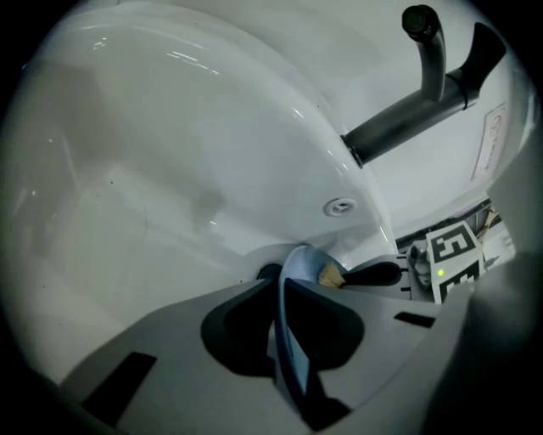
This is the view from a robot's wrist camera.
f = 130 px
- Pixel (282, 258) or pixel (355, 165): which one is farther away from the camera?
Options: pixel (282, 258) | pixel (355, 165)
- pixel (282, 258)
- Compare the depth of pixel (287, 138) and pixel (300, 222); which is closer to the camera?
Options: pixel (300, 222) | pixel (287, 138)
- pixel (287, 138)
- Tell me: pixel (344, 139) or pixel (232, 172), which is nearer the camera?
Options: pixel (344, 139) | pixel (232, 172)
- pixel (232, 172)
